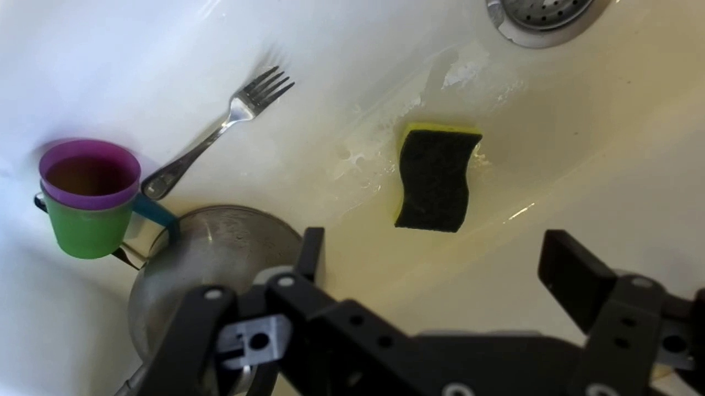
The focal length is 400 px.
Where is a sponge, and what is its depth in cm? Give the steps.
Location: (439, 144)
Endpoints: (400, 173), (466, 180)
Apparent size = √((466 - 400)² + (180 - 173)²) = 66 px
True size ≈ 6.7 cm
Distance = focal length · true size / apparent size = 400 · 6.7 / 66 = 40.6 cm
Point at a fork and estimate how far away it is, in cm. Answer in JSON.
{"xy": [255, 97], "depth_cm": 36.9}
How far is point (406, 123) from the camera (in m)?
0.39
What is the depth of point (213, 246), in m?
0.38
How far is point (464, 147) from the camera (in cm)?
38.6
